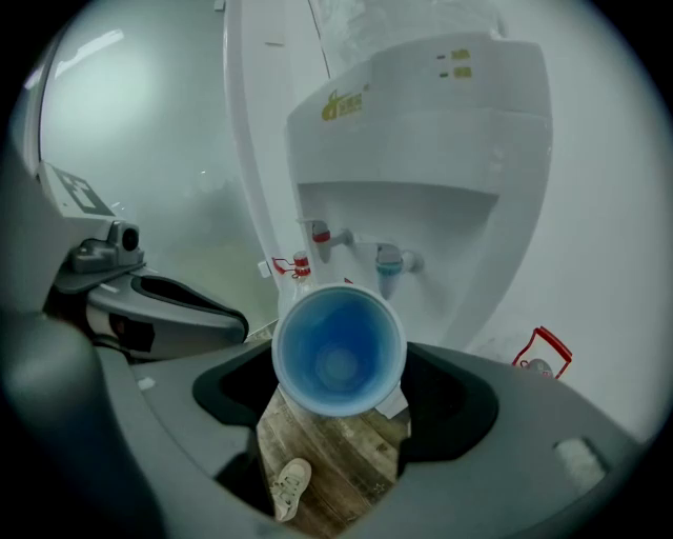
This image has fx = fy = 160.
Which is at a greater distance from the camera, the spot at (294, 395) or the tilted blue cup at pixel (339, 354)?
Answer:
The tilted blue cup at pixel (339, 354)
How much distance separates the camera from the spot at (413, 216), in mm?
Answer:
Approximately 125 millimeters
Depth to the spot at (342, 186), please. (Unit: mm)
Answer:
Approximately 169 millimeters
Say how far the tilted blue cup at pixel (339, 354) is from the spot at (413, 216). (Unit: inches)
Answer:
Approximately 5 inches
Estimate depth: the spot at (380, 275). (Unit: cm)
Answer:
Approximately 14 centimeters
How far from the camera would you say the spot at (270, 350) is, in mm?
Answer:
Approximately 72 millimeters
